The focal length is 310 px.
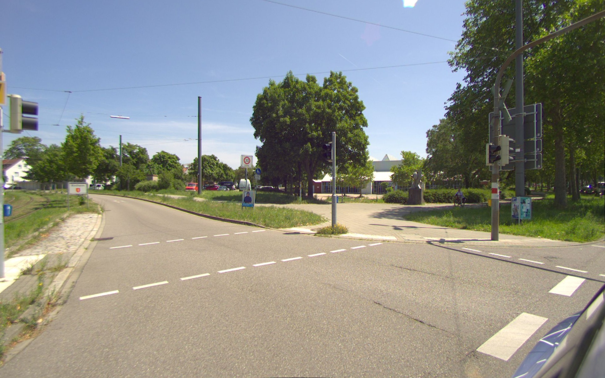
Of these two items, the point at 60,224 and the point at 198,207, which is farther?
the point at 198,207

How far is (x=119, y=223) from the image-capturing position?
13442mm

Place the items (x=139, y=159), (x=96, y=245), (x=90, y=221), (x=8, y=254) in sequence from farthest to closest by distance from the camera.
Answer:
1. (x=139, y=159)
2. (x=90, y=221)
3. (x=96, y=245)
4. (x=8, y=254)

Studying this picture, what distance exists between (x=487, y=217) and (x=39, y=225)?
1844 centimetres

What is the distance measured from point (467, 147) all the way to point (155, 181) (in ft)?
162

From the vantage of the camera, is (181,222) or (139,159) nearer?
(181,222)

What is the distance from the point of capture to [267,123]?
28.4 meters

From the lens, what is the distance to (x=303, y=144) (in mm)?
28539

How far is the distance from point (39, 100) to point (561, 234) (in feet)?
46.8

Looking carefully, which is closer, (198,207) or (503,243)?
(503,243)

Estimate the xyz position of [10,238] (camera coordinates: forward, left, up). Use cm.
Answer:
(868, 799, -142)

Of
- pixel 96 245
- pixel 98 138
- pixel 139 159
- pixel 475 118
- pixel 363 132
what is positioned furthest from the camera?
pixel 139 159

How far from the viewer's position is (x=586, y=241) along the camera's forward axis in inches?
365

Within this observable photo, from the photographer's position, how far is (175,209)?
2101 centimetres

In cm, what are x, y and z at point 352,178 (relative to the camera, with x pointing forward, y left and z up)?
(7033, -1221, 144)

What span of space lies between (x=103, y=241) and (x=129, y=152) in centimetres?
7122

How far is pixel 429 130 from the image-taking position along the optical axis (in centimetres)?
4563

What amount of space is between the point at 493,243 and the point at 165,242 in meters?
9.03

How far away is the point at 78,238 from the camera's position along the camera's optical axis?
9348mm

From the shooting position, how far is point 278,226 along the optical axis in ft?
37.2

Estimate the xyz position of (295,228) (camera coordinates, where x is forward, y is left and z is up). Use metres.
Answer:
(11.11, 0.11, -1.47)

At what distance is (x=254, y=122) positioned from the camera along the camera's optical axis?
32178 millimetres

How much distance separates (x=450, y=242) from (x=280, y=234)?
4.97 meters
